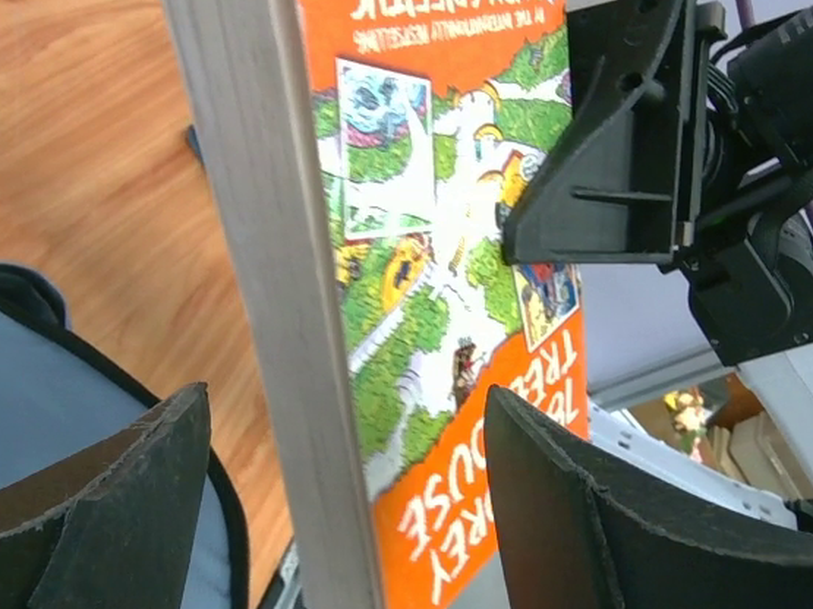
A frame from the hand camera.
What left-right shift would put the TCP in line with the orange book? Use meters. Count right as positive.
+0.02
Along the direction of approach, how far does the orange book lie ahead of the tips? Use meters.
0.07
